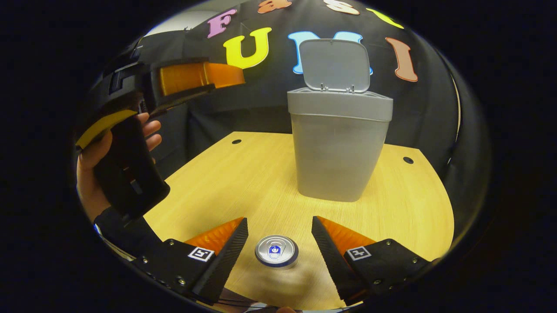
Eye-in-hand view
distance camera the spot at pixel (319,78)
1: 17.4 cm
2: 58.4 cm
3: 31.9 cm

3: 31.9 cm

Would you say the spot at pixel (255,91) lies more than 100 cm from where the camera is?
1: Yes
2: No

2: No

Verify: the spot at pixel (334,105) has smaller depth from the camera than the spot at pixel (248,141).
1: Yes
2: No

1: Yes

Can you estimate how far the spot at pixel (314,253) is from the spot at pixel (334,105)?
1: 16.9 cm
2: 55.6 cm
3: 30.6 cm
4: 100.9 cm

3: 30.6 cm

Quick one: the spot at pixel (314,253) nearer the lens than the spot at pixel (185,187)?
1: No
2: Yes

2: Yes

